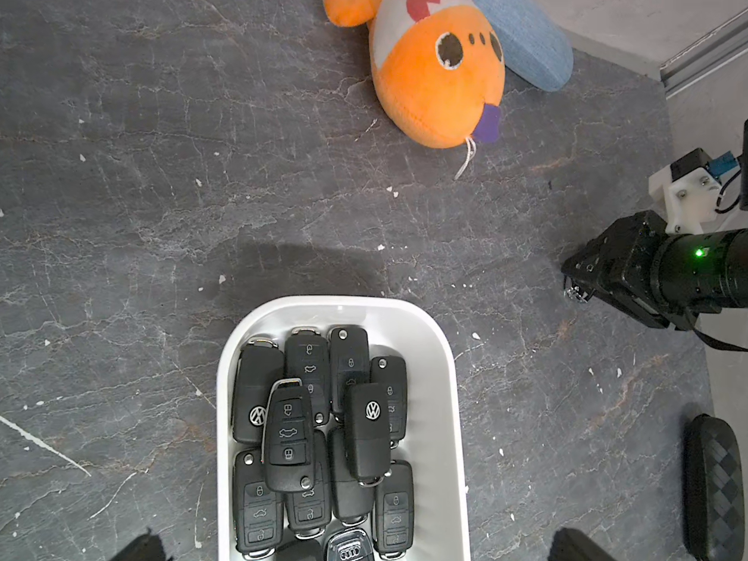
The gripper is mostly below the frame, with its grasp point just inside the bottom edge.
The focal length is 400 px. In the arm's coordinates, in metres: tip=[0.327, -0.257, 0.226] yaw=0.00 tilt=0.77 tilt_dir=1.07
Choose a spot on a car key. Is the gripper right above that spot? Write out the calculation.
Car key: pixel (257, 506)
Where the gripper would land: (237, 467)
Error right in the image ≈ 0.015 m
Error up in the image ≈ -0.025 m
Image right, in the arm's axes = (cos(yaw), sin(yaw)) = (cos(0.00), sin(0.00)) = (1.000, 0.000)
Image up, in the arm's axes = (-sin(yaw), cos(yaw)) = (0.000, 1.000)
Move = error right × image right + error up × image up = 0.015 × (1.000, 0.000) + (-0.025) × (0.000, 1.000) = (0.015, -0.025) m
Goal = tip + move = (0.327, -0.257) + (0.015, -0.025) = (0.342, -0.282) m
Distance to move = √(0.015² + (-0.025)²) = 0.029 m
Lined up (within 0.02 m)? 0.029 ≥ 0.02, so no
